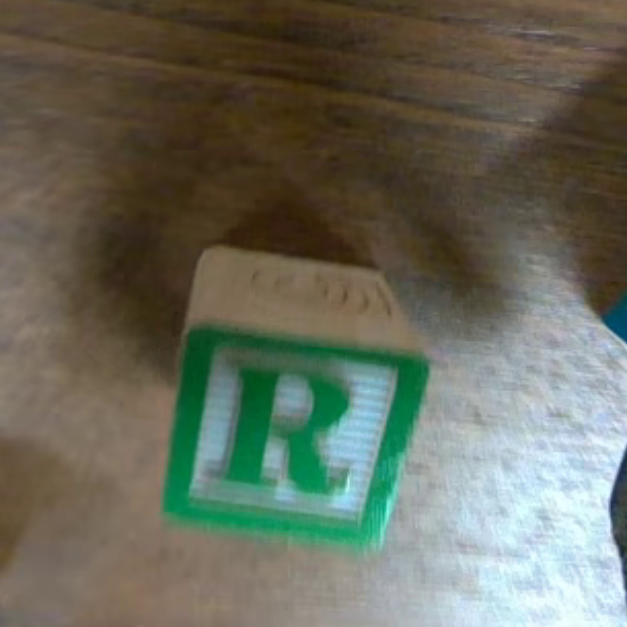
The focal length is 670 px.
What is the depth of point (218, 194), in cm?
10.5
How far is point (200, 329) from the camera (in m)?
0.079
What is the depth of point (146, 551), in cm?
12.7
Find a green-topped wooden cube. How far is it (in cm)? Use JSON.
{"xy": [303, 352], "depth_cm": 7.9}
